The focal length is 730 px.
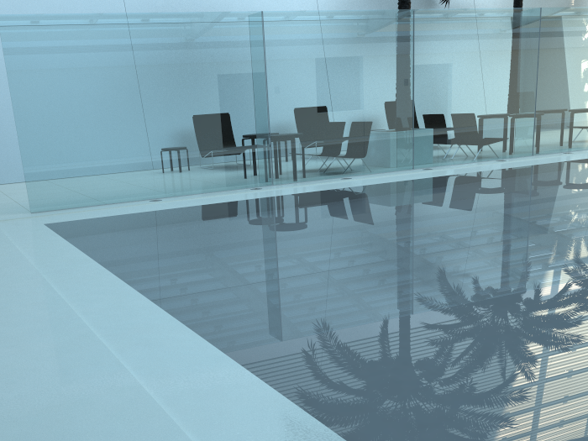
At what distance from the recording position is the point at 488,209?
353 inches

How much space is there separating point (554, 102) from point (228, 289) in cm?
1133

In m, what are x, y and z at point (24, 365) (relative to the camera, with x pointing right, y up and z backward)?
(-1.51, -0.80, -4.00)

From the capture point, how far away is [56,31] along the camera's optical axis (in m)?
10.8

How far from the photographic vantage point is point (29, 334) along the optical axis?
4.61m

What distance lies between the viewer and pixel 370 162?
528 inches

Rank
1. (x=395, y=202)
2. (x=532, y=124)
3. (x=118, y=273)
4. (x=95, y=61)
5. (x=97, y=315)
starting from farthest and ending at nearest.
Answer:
(x=532, y=124)
(x=95, y=61)
(x=395, y=202)
(x=118, y=273)
(x=97, y=315)

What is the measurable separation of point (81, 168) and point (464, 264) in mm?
6870

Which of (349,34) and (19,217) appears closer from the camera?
(19,217)

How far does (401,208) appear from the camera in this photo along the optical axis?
31.0 feet

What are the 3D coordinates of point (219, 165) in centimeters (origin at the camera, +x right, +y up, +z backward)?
(-120, 85, -1213)

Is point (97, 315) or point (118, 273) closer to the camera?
point (97, 315)

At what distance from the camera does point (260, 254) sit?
23.0 ft

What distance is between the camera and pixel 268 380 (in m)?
3.69

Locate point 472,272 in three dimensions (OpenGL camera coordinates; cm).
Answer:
(140, -41, -582)

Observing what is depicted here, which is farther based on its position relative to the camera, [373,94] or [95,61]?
[373,94]

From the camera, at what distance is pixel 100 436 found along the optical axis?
3009mm

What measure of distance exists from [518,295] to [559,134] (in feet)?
36.5

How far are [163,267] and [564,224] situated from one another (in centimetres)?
407

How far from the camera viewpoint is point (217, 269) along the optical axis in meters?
6.48

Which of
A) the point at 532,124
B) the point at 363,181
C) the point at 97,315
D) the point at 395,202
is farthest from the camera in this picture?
the point at 532,124

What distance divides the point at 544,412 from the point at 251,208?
7.41 metres

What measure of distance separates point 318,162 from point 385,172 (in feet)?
4.50
